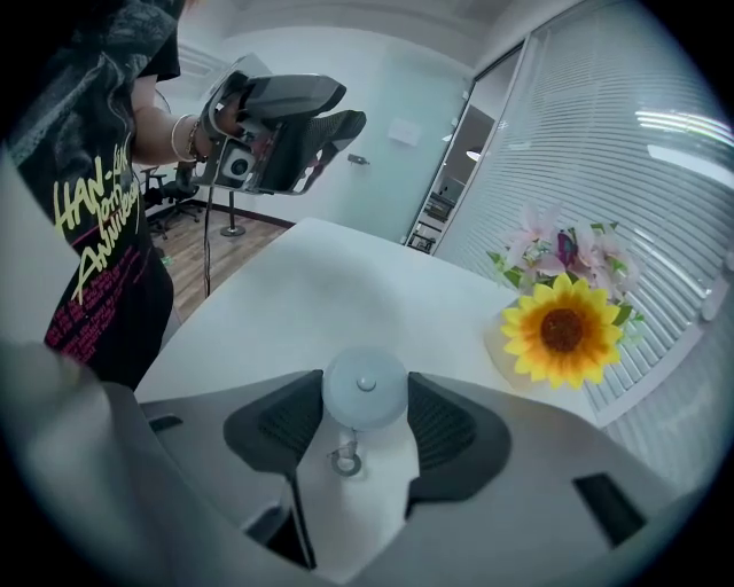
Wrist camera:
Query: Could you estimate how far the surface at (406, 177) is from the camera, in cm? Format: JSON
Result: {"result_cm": 154.2}
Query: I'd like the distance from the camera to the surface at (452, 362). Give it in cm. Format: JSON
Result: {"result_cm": 15.8}
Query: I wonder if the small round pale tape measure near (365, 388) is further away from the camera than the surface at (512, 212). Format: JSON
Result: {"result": false}
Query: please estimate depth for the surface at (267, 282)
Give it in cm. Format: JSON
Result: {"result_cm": 16.6}
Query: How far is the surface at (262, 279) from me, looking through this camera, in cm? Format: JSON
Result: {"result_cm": 16.8}
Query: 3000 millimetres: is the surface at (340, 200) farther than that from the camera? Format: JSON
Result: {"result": false}
